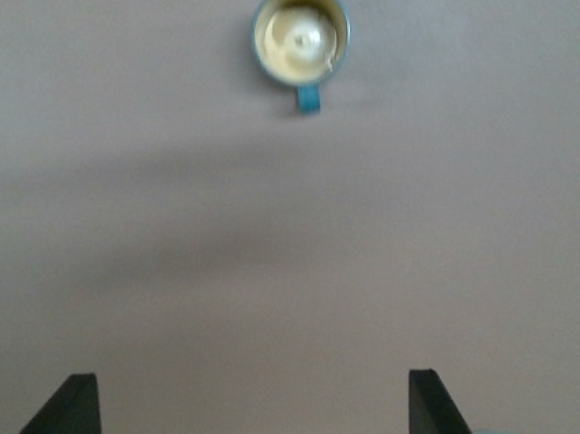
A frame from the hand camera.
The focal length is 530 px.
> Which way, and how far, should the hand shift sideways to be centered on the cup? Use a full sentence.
Compared with the fingertips, the cup sits off to the side by 1.0 inches right.
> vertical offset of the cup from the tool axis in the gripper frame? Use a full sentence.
In the eye-in-hand camera, the up/down gap between the gripper's aim and the cup is 6.8 inches up.
